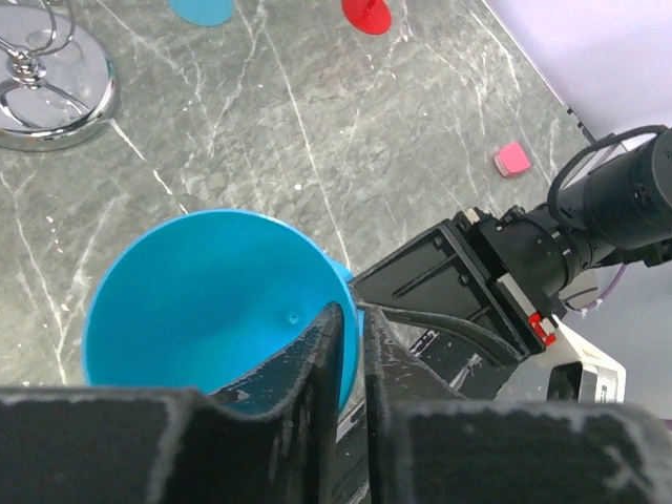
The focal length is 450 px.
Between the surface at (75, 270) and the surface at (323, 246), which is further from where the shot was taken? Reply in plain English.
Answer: The surface at (323, 246), by depth.
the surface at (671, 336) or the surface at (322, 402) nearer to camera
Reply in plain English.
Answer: The surface at (322, 402) is in front.
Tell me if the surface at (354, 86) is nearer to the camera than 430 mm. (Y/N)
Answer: N
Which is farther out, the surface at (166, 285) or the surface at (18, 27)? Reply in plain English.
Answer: Probably the surface at (18, 27).
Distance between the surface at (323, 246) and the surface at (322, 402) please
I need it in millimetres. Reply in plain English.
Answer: The distance is about 426 mm.
